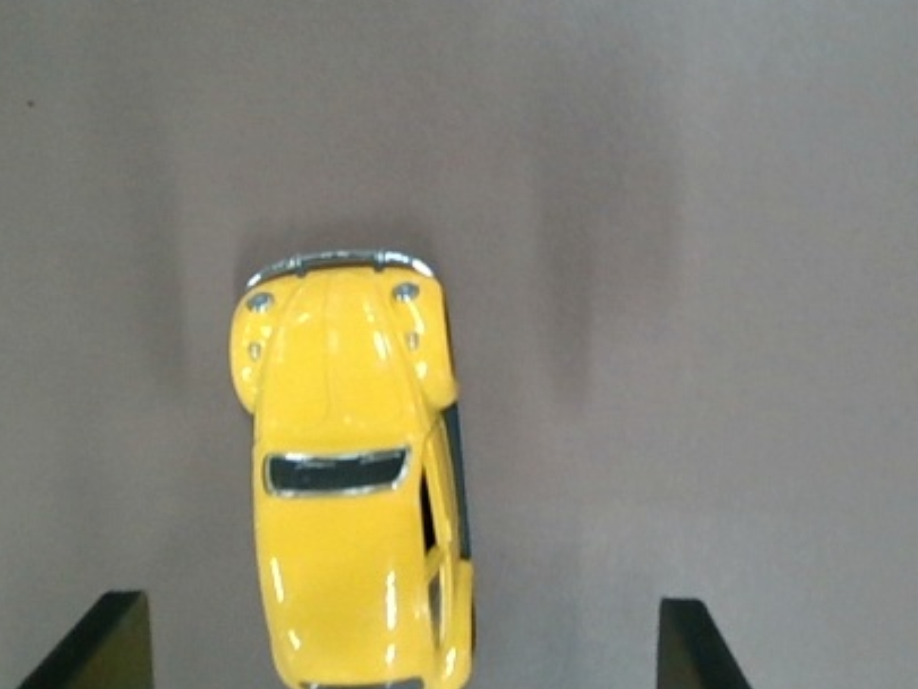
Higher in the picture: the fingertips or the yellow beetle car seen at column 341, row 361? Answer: The yellow beetle car seen at column 341, row 361.
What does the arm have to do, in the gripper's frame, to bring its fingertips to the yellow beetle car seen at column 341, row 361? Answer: 14 millimeters left / 47 millimeters up / 11 millimeters forward.
